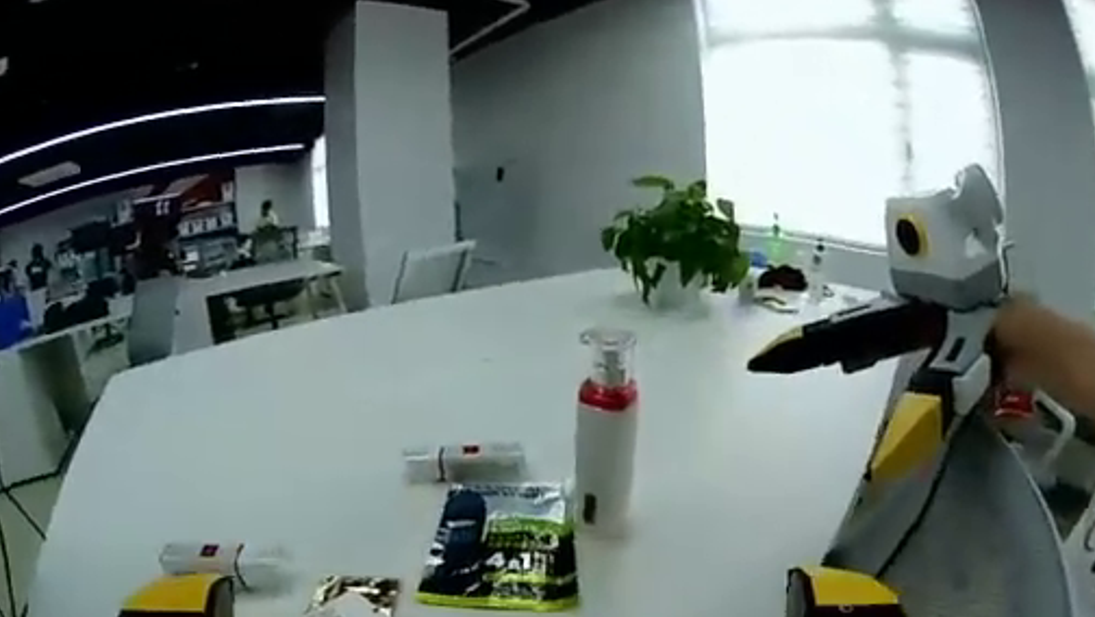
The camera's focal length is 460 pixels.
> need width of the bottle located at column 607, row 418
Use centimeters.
Around 4.3 centimeters
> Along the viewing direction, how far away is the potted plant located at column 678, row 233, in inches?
Around 39.4 inches
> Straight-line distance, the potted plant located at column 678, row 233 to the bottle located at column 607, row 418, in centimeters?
Around 83.9 centimeters
